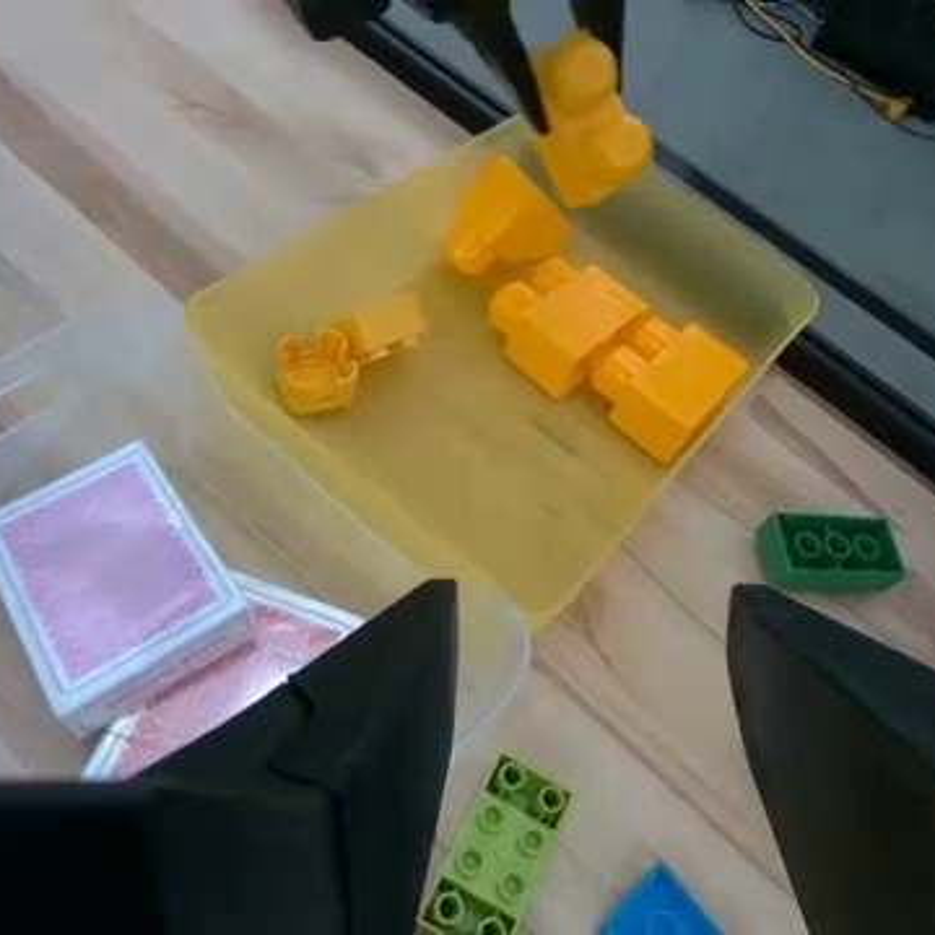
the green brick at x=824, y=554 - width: 37 mm
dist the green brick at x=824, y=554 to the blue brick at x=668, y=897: 173 mm
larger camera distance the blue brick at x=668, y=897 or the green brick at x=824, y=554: the green brick
